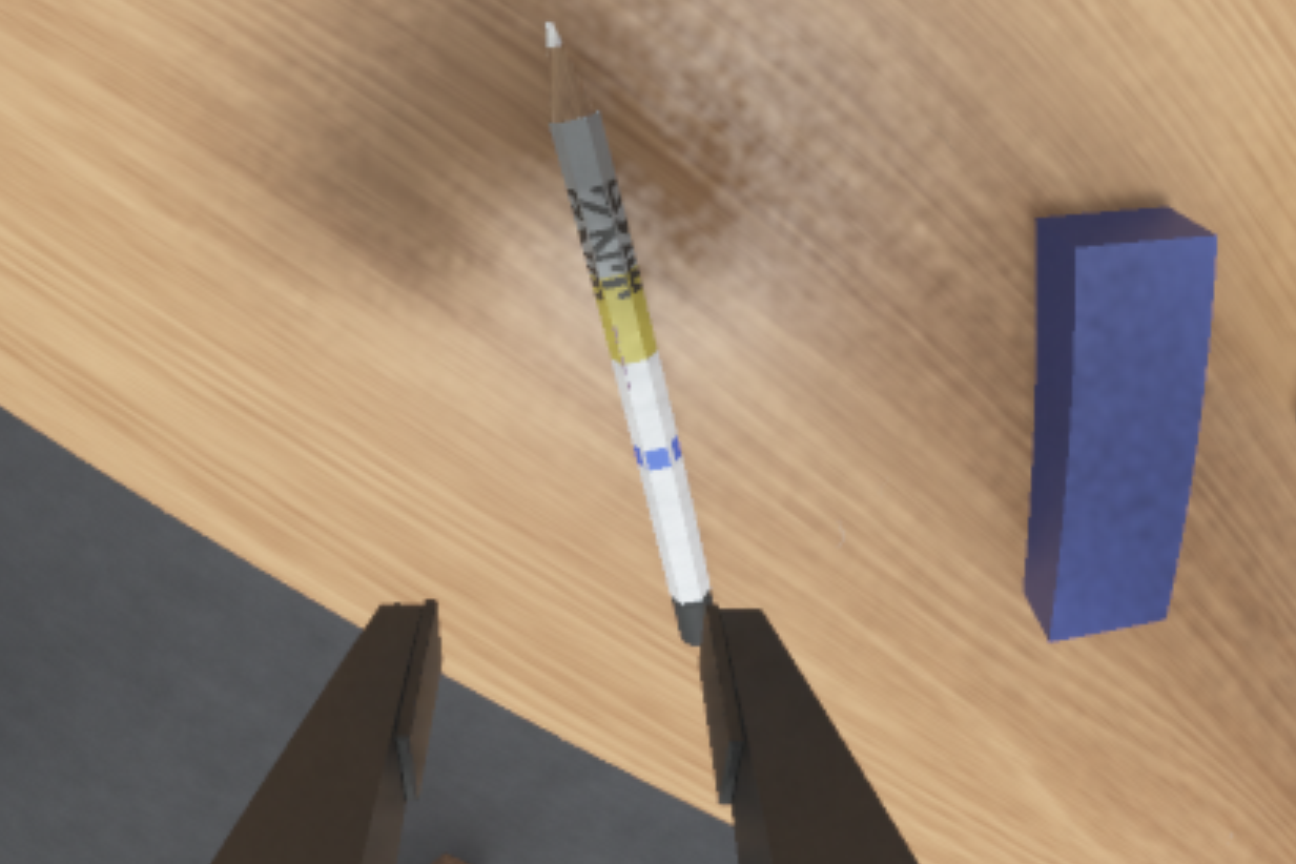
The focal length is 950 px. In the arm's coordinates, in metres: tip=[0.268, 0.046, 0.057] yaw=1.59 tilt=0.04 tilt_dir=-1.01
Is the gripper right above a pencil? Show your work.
Pencil: pixel (629, 335)
Spot straight below the gripper: (590, 358)
Gap right in the picture ≈ 0.007 m
Gap up in the picture ≈ 0.009 m
Picture right, in the arm's axes = (cos(yaw), sin(yaw)) = (cos(1.59), sin(1.59)) = (-0.019, 1.000)
Picture up, in the arm's axes = (-sin(yaw), cos(yaw)) = (-1.000, -0.019)
Move = gap right · picture right + gap up · picture up = 0.007 · (-0.019, 1.000) + 0.009 · (-1.000, -0.019) = (-0.009, 0.007) m
Goal = tip + move = (0.268, 0.046) + (-0.009, 0.007) = (0.259, 0.053) m
Distance to move = √((-0.009)² + 0.007²) = 0.011 m
Lined up (within 0.02 m)? 0.011 < 0.02, so yes
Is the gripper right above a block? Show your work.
Block: pixel (1114, 414)
Spot straight below the gripper: (590, 358)
Gap right in the picture ≈ 0.104 m
Gap up in the picture ≈ 0.004 m
Picture right, in the arm's axes = (cos(yaw), sin(yaw)) = (cos(1.59), sin(1.59)) = (-0.019, 1.000)
Picture up, in the arm's axes = (-sin(yaw), cos(yaw)) = (-1.000, -0.019)
Move = gap right · picture right + gap up · picture up = 0.104 · (-0.019, 1.000) + 0.004 · (-1.000, -0.019) = (-0.006, 0.104) m
Goal = tip + move = (0.268, 0.046) + (-0.006, 0.104) = (0.262, 0.150) m
Distance to move = √((-0.006)² + 0.104²) = 0.104 m
Lined up (within 0.02 m)? 0.104 ≥ 0.02, so no
